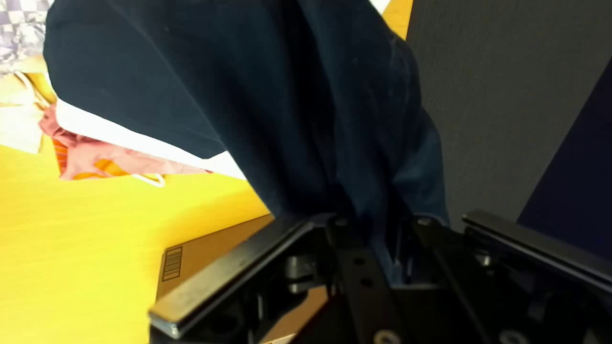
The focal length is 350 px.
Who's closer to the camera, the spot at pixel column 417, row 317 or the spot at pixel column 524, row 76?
It's the spot at pixel column 417, row 317.
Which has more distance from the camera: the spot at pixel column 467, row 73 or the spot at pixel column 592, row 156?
The spot at pixel column 592, row 156 is deeper.
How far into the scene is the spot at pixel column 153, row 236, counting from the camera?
Maybe 73 centimetres.
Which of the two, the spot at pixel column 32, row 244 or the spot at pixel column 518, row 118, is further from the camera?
Farther: the spot at pixel column 518, row 118
